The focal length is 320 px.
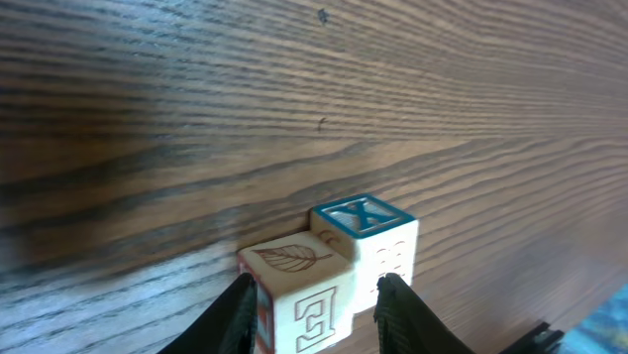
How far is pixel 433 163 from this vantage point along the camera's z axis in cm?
16.2

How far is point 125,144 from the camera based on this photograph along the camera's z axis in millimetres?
86

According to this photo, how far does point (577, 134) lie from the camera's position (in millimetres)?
257

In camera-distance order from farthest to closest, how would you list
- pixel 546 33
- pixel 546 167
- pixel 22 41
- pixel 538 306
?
pixel 538 306
pixel 546 167
pixel 546 33
pixel 22 41

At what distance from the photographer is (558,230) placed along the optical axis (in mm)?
293

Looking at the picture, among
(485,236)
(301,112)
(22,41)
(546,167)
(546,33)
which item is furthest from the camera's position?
(546,167)

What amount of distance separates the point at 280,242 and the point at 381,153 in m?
0.058

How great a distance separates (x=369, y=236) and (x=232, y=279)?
52 millimetres

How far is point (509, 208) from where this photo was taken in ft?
0.739

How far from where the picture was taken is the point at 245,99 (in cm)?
10.0

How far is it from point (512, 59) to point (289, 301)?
180 millimetres

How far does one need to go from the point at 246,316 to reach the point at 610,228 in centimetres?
50.1

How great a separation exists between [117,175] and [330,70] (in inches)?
2.96

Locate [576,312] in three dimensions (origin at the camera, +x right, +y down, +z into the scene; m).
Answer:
(0.353, 0.182, 0.426)

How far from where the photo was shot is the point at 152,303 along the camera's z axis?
0.335 ft

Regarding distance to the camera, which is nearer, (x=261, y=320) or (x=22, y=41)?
(x=22, y=41)

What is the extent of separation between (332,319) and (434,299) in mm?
126

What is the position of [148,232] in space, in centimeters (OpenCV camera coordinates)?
(-5.0, 1.7, 9.6)

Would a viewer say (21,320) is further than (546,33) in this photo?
No

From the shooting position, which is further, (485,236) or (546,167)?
(546,167)

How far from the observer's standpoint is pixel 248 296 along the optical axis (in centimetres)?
8.1

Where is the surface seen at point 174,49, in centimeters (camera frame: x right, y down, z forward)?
(-3.7, -3.4, 8.6)

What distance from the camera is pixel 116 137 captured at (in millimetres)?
84
